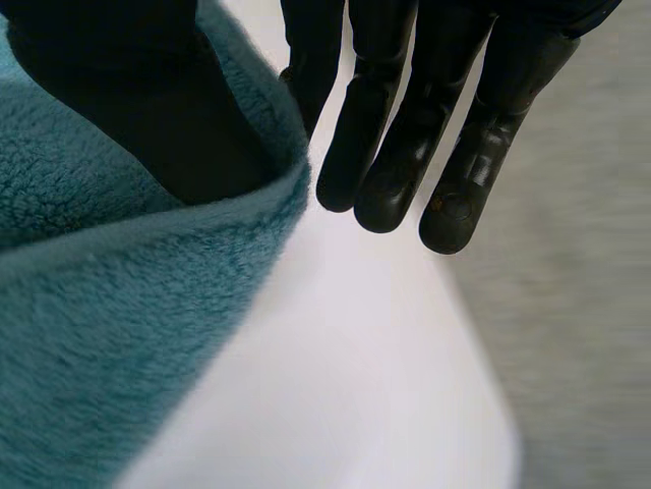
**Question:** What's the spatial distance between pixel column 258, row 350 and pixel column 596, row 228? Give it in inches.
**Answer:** Close to 18.3 inches.

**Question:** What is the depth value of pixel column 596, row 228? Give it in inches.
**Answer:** Roughly 20.5 inches.

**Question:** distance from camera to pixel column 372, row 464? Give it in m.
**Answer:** Its depth is about 0.376 meters.

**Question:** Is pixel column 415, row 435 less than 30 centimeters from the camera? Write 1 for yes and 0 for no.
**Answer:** 0

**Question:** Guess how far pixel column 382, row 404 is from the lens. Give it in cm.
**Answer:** Looks like 41.9 centimeters.

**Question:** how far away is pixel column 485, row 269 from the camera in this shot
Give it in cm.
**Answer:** Approximately 60.4 centimeters.

